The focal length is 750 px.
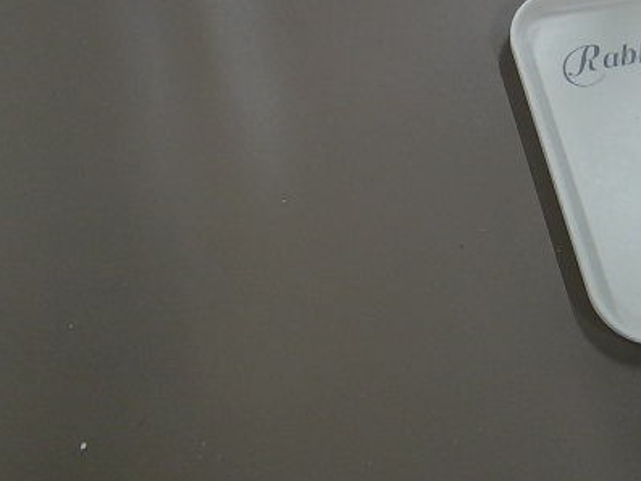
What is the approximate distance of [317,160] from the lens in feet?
1.385

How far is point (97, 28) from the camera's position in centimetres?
45.9

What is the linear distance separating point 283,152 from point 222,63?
7.0 cm

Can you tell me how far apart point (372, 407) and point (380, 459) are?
25 millimetres

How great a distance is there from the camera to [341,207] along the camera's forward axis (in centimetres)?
41.2

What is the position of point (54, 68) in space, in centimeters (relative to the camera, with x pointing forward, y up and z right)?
(45.1, 10.1, -15.5)

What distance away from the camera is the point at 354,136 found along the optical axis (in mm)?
426

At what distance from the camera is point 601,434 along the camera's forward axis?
363mm

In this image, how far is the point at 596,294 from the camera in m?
0.382

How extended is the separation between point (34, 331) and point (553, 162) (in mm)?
287

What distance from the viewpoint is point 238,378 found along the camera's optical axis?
0.383 meters

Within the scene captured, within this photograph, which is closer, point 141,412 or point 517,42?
point 141,412

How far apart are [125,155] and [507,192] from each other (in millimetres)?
215

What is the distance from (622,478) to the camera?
1.168 ft

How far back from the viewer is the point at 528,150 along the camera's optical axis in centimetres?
41.7

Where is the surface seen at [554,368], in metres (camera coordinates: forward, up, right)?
(0.375, -0.065, 0.119)

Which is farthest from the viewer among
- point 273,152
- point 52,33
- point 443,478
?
point 52,33

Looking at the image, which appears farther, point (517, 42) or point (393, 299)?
point (517, 42)

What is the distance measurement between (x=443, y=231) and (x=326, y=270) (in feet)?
0.218

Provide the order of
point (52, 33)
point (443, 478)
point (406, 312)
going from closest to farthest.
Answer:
1. point (443, 478)
2. point (406, 312)
3. point (52, 33)

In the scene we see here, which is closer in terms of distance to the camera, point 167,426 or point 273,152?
point 167,426

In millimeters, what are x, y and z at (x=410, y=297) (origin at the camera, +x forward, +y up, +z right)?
(392, -30, 47)

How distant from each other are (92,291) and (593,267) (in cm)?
26.3
